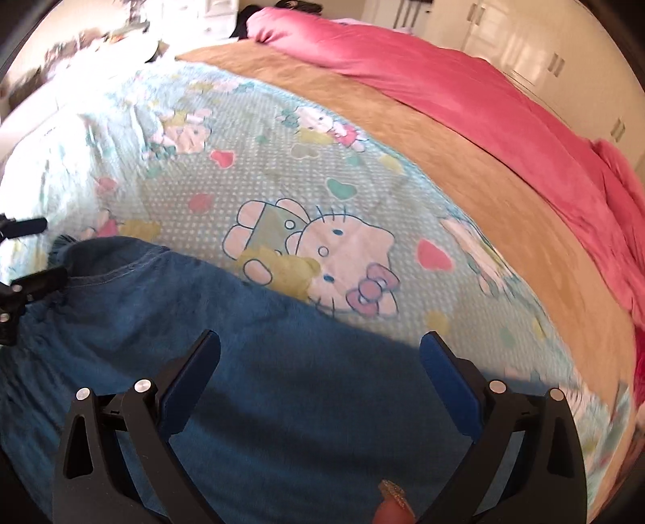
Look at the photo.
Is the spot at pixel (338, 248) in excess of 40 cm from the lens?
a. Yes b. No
b
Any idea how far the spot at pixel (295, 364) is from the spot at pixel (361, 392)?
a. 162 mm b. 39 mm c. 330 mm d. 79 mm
b
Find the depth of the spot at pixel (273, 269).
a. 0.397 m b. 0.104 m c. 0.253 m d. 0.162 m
d
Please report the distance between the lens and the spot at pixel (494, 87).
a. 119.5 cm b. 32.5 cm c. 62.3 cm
b
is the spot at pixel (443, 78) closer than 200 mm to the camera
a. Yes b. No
b
